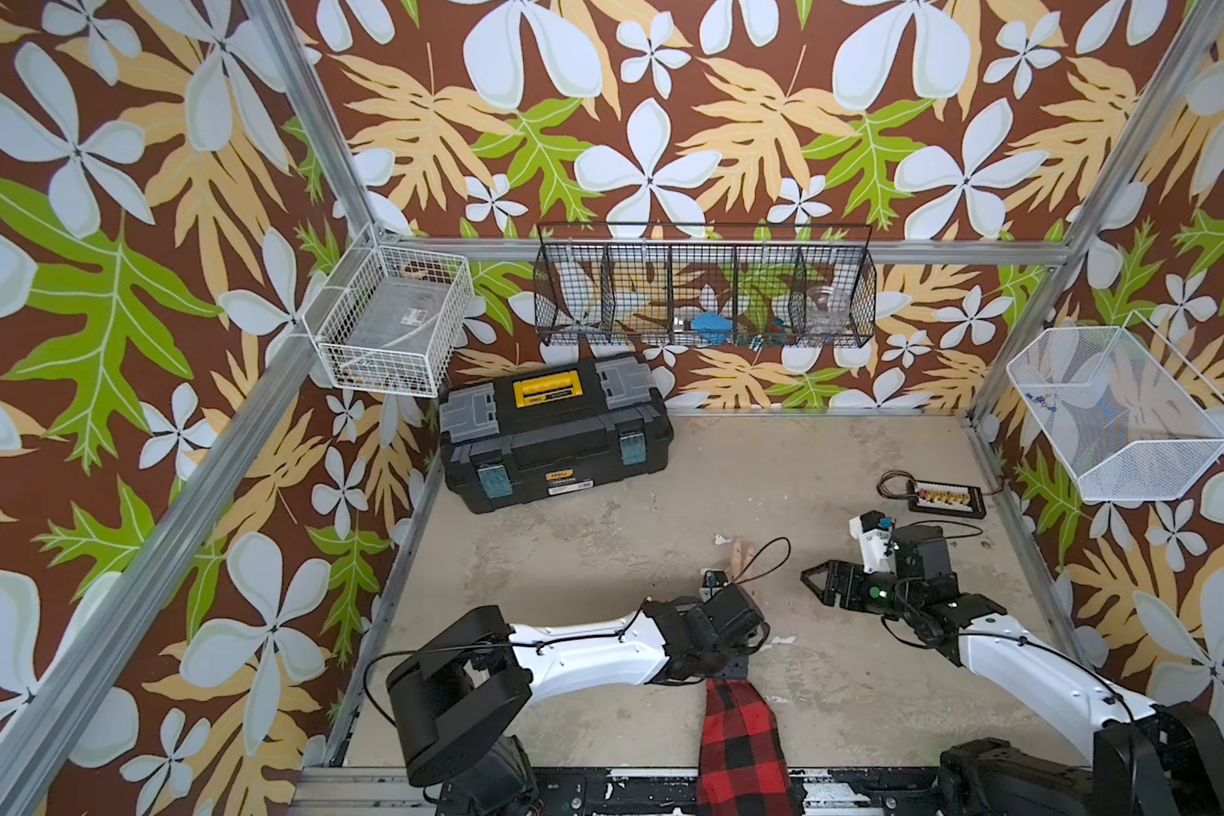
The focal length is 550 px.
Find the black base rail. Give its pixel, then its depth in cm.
(479, 802), 61.1 cm
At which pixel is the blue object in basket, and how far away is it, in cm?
(714, 329), 95.4 cm
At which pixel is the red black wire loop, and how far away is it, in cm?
(911, 492), 108.2 cm
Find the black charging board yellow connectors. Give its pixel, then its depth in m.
(933, 497), 1.066 m
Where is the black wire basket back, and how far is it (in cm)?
(646, 282), 99.9 cm
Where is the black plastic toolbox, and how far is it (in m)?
(554, 431), 0.970 m
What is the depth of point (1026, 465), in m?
1.110
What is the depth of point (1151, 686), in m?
0.799
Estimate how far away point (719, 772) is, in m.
0.746
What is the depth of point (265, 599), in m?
0.704
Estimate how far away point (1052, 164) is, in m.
0.860
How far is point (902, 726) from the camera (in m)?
0.827
